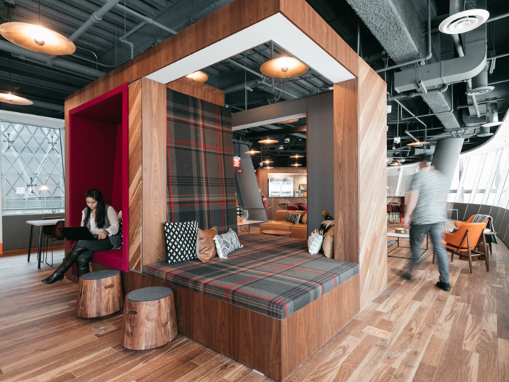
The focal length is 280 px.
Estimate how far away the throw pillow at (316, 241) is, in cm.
356.8
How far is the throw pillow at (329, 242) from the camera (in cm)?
344.1
